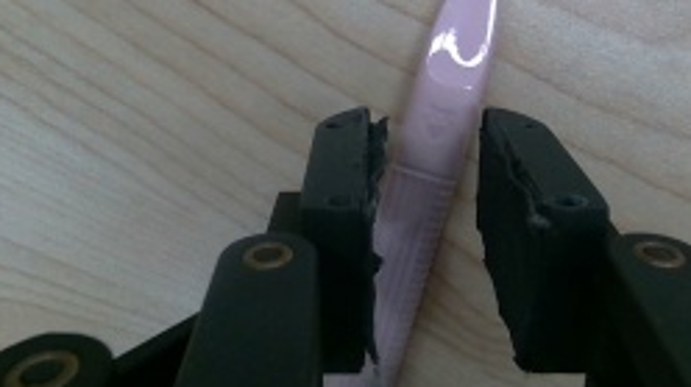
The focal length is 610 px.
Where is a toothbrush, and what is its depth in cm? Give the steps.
Location: (441, 109)
Endpoints: (405, 117), (469, 137)
Span in the image = √((469 − 405)² + (137 − 117)²) = 67 px
Physical span ≈ 1.1 cm
Distance from the camera = focal length × physical span ÷ span in the image = 610 × 1.1 ÷ 67 = 10.0 cm
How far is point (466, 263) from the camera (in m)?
0.112
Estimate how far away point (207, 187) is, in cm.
12.3
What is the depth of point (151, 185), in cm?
12.4
